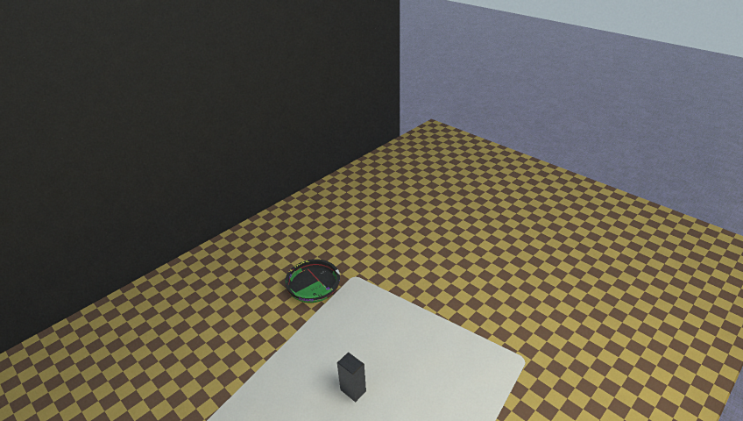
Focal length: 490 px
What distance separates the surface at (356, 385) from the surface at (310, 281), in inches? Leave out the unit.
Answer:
8
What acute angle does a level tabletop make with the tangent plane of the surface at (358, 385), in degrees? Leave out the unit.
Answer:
90
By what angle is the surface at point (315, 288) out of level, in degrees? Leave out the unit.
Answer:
0
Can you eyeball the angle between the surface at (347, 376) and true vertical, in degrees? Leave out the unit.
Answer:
1
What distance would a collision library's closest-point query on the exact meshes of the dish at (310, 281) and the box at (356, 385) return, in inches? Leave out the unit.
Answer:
5
